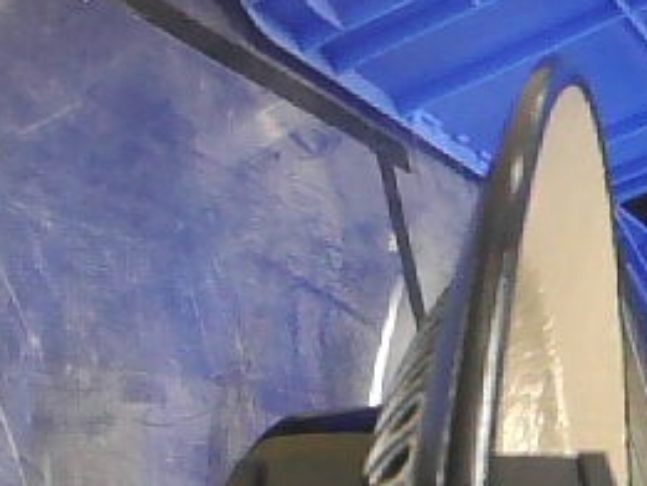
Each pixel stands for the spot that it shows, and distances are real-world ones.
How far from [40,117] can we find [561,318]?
22.6 cm

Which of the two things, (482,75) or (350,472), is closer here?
(350,472)

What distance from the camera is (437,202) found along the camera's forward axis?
2.139ft

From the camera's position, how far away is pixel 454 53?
0.584 metres

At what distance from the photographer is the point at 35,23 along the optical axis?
40.2 cm

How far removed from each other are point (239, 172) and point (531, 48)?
180 millimetres

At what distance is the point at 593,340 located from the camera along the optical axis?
224 mm

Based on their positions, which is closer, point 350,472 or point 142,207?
point 350,472

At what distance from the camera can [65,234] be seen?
37.6 cm

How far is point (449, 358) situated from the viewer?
0.114 meters

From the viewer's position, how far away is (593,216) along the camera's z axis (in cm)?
22.0

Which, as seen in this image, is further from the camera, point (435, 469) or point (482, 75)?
point (482, 75)

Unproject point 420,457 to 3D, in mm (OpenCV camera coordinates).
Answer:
(8, 18, 105)

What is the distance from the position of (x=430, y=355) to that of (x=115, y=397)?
259 millimetres

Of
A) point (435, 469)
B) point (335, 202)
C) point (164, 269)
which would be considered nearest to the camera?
point (435, 469)

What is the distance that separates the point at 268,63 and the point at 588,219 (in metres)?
0.335

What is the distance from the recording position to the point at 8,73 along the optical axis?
382 mm

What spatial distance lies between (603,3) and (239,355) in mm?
253

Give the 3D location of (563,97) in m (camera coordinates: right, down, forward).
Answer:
(0.036, -0.022, 0.183)

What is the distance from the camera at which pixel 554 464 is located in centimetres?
10.3

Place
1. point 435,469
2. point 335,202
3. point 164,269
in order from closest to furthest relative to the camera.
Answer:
point 435,469 < point 164,269 < point 335,202

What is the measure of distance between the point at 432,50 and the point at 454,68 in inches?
0.96

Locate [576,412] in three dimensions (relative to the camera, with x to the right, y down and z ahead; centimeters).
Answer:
(4.5, 3.0, 21.4)
